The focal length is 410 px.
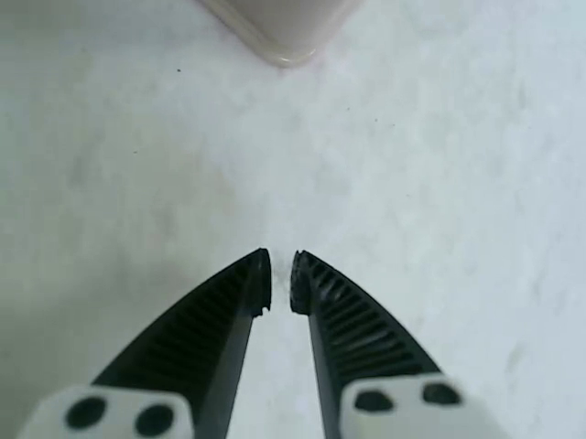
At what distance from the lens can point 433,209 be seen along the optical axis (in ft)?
0.619

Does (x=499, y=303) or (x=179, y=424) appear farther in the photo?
(x=499, y=303)

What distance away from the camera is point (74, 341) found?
0.134m

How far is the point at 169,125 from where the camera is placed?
15.1 cm

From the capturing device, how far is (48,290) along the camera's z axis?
0.133 metres

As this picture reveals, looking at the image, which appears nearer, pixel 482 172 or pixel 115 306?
pixel 115 306

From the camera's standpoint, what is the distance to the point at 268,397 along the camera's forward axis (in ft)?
0.503

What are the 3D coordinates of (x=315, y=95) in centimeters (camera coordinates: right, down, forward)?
(0.5, -5.2, 17.4)

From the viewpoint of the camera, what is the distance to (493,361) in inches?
7.53

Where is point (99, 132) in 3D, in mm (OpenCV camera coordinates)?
(-70, -30, 143)

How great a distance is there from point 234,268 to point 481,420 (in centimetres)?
7.4

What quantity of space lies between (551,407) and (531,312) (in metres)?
0.047

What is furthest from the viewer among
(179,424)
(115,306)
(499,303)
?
(499,303)

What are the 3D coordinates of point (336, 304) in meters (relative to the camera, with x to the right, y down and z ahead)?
(0.009, 0.022, 0.108)

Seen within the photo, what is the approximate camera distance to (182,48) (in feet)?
0.513

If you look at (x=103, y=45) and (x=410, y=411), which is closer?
(x=410, y=411)

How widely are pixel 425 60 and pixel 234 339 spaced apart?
16.1 cm

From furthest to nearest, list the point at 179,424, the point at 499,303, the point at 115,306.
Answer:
the point at 499,303
the point at 115,306
the point at 179,424

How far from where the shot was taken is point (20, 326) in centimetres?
12.9

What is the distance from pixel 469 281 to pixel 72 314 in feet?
0.530

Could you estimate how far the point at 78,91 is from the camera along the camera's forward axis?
0.142 meters

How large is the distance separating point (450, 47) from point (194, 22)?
123mm

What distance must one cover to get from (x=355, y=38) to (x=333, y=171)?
6.3cm
